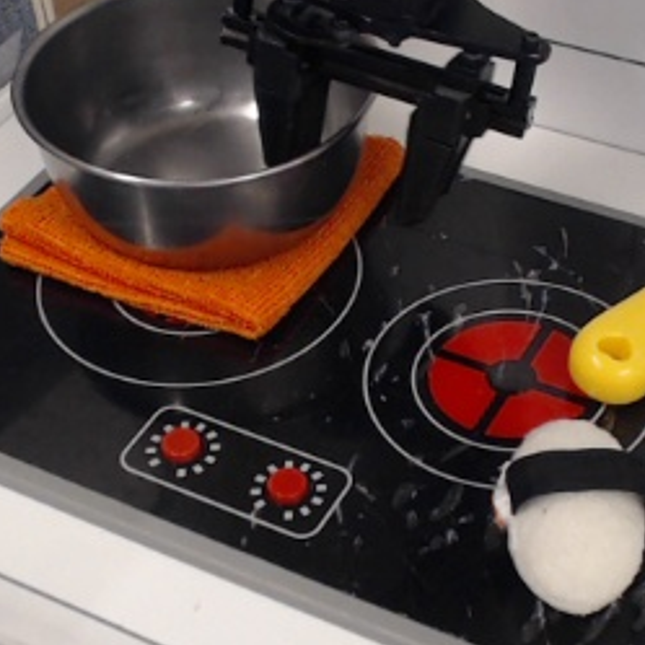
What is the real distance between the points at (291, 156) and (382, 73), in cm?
4.4
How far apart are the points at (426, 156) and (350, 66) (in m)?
0.04
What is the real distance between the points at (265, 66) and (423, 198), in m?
0.06
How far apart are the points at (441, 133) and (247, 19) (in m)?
0.07
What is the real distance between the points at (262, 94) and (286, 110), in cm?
0.9
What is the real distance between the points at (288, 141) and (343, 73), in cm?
2.9
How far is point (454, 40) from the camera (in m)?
0.46
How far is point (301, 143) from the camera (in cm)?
51.1
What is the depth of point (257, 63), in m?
0.48
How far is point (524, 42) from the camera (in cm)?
46.2
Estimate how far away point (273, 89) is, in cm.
48.7
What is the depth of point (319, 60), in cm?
48.6
